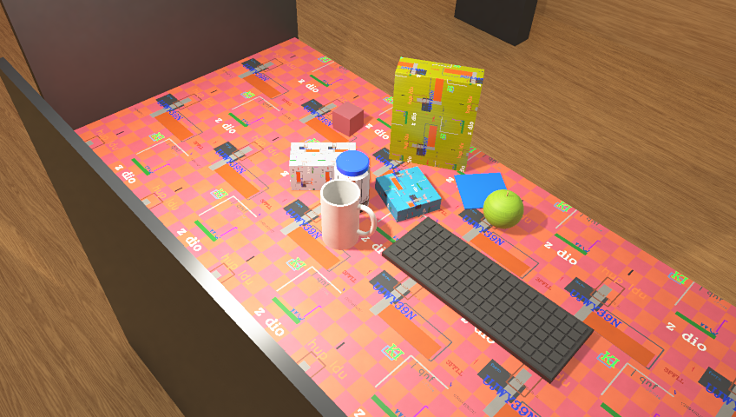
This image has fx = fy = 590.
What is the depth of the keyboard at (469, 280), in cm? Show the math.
Real span ≈ 35.5 cm
Edge pixels: (407, 233), (572, 357)
Span in pixels = √((572 - 407)² + (357 - 233)²) = 206 px
Distance from the camera = focal length × real span / span in pixels = 590 × 35.5 / 206 = 101.7 cm
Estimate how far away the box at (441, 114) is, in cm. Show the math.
Real span ≈ 16.4 cm
Edge pixels: (393, 107), (475, 120)
Span in pixels = √((475 - 393)² + (120 - 107)²) = 83 px
Distance from the camera = focal length × real span / span in pixels = 590 × 16.4 / 83 = 116.6 cm
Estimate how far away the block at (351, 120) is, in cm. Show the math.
Real span ≈ 8.0 cm
Edge pixels: (332, 111), (363, 126)
Span in pixels = √((363 - 332)² + (126 - 111)²) = 34 px
Distance from the camera = focal length × real span / span in pixels = 590 × 8.0 / 34 = 138.8 cm
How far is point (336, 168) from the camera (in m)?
1.092
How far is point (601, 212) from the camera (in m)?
2.320
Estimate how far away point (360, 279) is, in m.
1.036
